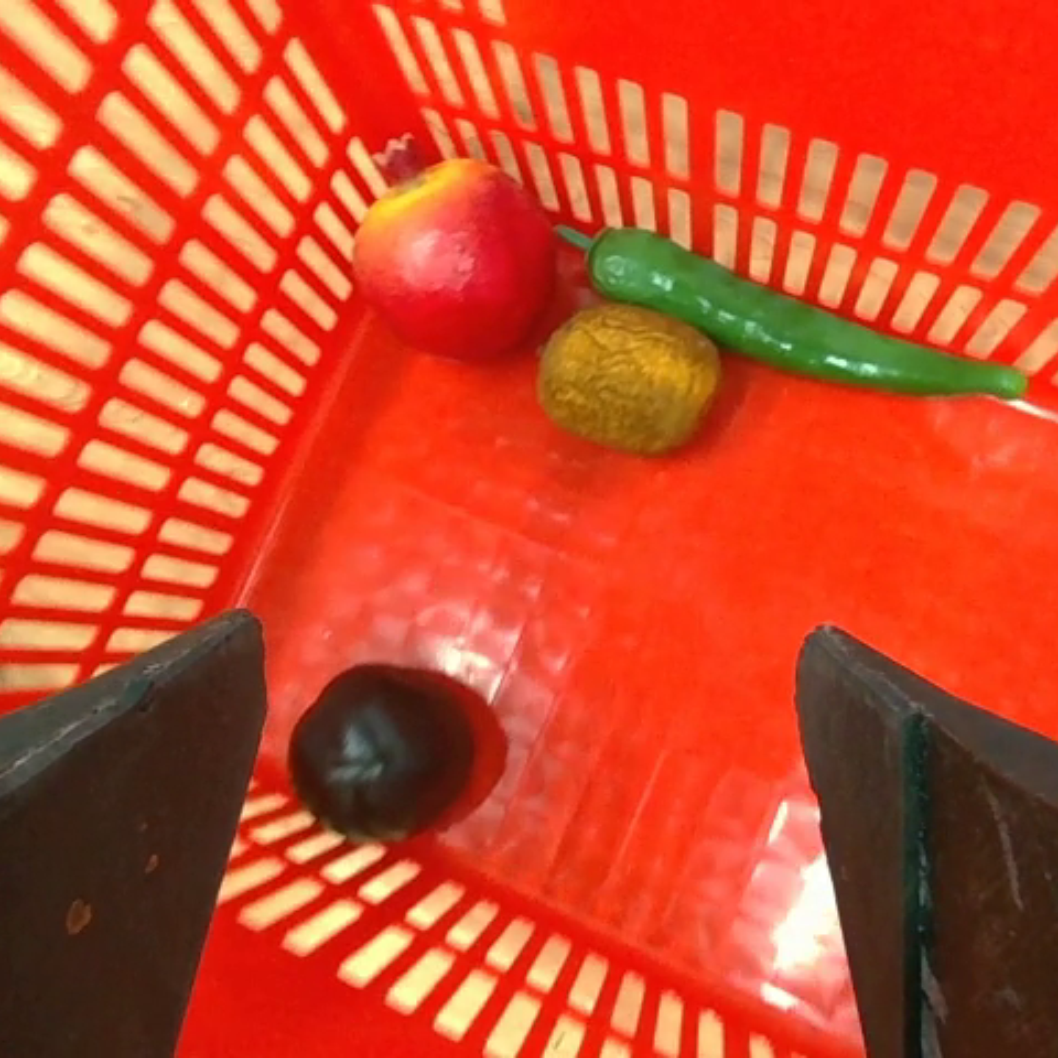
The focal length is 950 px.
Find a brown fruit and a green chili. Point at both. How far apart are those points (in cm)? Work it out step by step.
Brown fruit: pixel (624, 375), depth ~ 33.5 cm
Green chili: pixel (790, 331), depth ~ 35.0 cm
Difference in the image plane ~ 6.5 cm
Depth difference = 35.0 - 33.5 = 1.5 cm
Distance = sqrt(difference in the image plane**2 + depth difference**2) = sqrt(6.5**2 + 1.5**2) = 6.7 cm
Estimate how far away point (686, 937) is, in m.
0.343
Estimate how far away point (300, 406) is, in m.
0.383
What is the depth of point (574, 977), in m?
0.310
